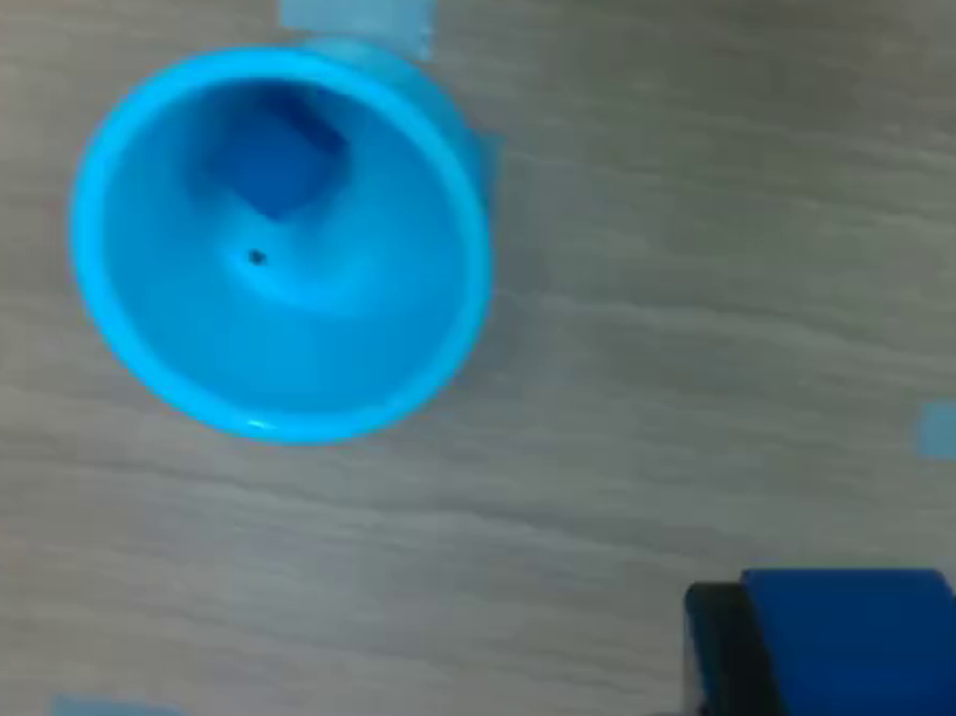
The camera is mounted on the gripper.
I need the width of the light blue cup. About 10.0cm.
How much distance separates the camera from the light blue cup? About 38.2cm.
